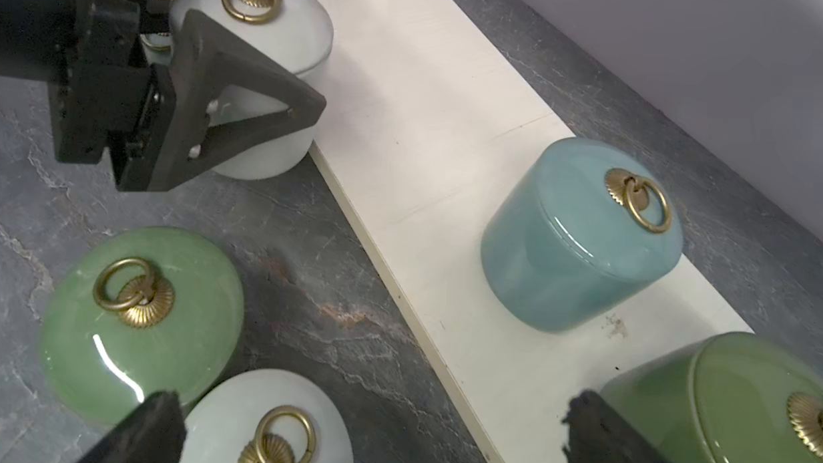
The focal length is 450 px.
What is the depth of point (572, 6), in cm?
55.2
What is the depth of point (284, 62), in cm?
19.2
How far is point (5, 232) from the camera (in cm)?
28.0
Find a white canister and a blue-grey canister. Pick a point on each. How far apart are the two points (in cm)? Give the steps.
White canister: pixel (292, 36), depth ≈ 19.6 cm
Blue-grey canister: pixel (581, 239), depth ≈ 20.1 cm
Gap across the image ≈ 15.3 cm
Depth gap = 20.1 - 19.6 = 0.5 cm
Distance = sqrt(gap across the image^2 + depth gap^2) = sqrt(15.3^2 + 0.5^2) = 15.3 cm
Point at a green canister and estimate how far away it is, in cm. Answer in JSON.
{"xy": [736, 412], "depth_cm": 16.8}
